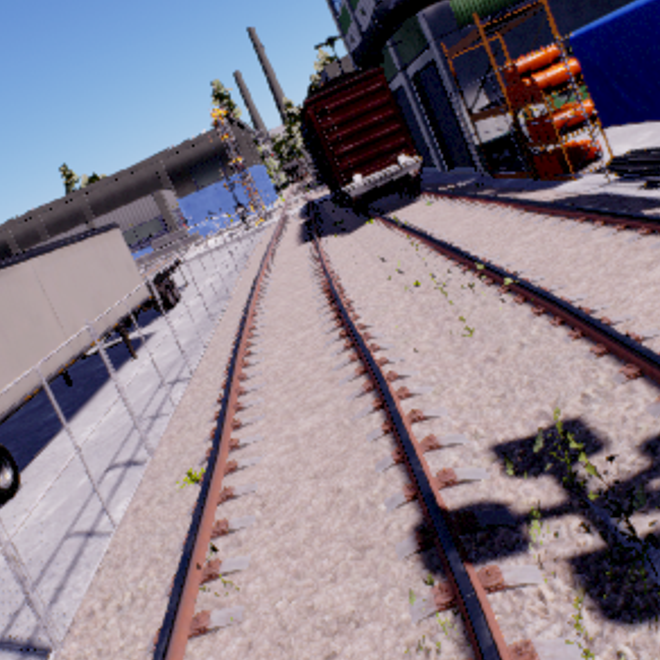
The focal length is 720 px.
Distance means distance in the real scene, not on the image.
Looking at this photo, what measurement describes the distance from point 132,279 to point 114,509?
1515 cm

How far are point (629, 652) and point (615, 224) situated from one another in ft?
28.6

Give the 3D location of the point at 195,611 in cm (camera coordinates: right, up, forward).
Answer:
(-106, -215, 573)

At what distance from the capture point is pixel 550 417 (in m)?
6.61

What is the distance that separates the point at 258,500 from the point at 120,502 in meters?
2.83

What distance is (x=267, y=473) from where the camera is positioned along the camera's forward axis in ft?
25.3

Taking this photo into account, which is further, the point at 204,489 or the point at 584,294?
the point at 584,294

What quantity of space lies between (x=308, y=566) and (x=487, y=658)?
2.13 m

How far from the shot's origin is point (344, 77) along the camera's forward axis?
25258mm

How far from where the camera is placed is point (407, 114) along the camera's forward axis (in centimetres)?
3869

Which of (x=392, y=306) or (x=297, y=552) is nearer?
(x=297, y=552)

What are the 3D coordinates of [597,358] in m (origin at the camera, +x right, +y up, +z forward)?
(2.52, -0.24, 7.10)

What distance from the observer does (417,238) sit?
17650mm

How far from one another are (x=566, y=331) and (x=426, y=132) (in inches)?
1068

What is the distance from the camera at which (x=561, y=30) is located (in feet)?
82.9

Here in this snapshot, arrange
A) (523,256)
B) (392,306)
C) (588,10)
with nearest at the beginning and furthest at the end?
(523,256)
(392,306)
(588,10)

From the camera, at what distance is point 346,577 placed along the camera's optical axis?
17.6 feet

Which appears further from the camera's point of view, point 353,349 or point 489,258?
point 489,258

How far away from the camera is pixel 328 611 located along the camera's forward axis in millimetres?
5083

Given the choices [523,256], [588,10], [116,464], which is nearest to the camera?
[116,464]

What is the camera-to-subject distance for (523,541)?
5.02 m

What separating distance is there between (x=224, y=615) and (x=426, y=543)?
5.20 ft

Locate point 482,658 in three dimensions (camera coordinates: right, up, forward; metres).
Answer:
(0.76, -1.65, 3.87)
